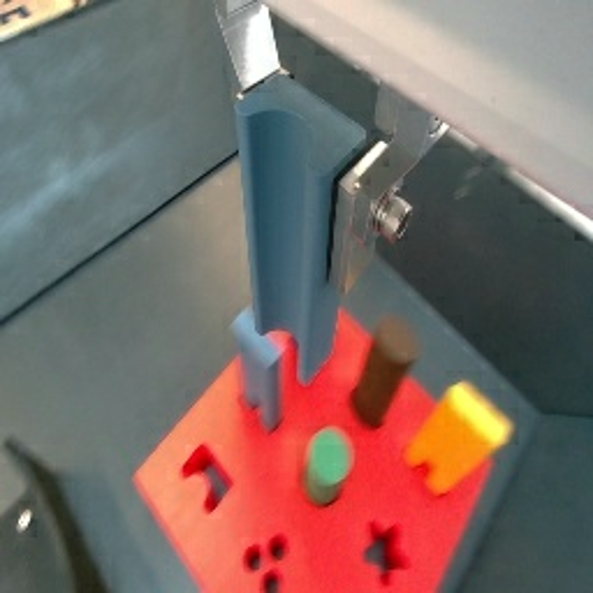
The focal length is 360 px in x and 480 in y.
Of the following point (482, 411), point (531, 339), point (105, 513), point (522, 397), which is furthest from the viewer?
point (522, 397)

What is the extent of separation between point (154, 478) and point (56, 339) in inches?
8.22

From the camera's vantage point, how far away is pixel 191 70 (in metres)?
0.521

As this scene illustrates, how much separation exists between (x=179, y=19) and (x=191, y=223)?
0.701 feet

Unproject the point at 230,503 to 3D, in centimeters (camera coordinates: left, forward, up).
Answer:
(5.0, 30.7, -13.3)

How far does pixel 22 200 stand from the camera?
0.432 m

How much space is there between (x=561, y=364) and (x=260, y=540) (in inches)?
12.91

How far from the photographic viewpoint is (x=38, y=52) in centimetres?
42.4

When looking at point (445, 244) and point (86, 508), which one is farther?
point (445, 244)

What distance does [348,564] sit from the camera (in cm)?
29.0

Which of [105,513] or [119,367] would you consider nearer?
[105,513]

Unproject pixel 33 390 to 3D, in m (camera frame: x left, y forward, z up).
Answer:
(0.283, 0.395, -0.078)

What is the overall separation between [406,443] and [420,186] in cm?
21.7

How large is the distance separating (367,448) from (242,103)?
27.0 centimetres

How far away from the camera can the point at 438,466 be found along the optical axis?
0.971ft

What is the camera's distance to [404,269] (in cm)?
47.2

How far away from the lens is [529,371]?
39.6cm

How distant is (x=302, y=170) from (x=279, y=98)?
0.022 m

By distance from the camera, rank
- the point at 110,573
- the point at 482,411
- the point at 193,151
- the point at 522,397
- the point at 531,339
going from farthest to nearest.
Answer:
the point at 193,151
the point at 522,397
the point at 531,339
the point at 110,573
the point at 482,411

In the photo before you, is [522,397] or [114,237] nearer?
[522,397]

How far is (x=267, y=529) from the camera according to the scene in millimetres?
299

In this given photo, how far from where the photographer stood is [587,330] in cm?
34.2

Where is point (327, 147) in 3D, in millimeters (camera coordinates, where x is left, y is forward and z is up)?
(-13, 119, 37)
